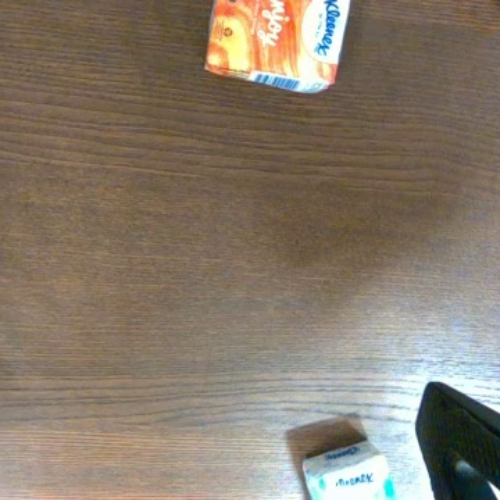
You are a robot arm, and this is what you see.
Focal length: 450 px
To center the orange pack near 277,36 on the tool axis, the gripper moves 4.3 centimetres right and 6.9 centimetres up.
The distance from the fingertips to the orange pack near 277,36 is 22.0 centimetres.
